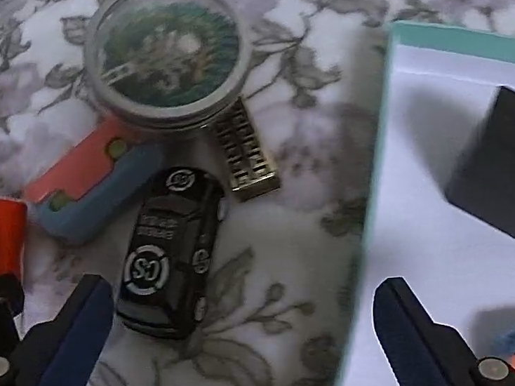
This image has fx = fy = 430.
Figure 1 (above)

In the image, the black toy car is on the left.
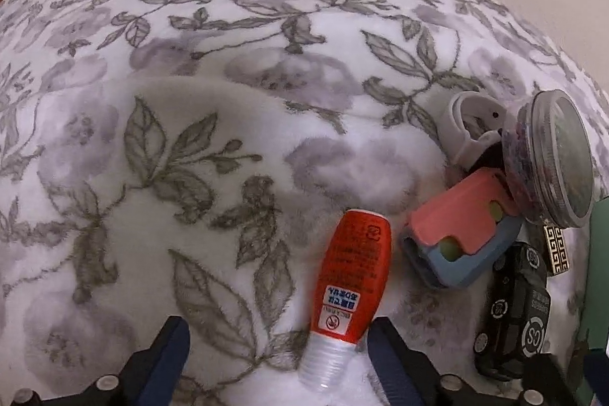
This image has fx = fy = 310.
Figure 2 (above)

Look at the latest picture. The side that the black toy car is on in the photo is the right.
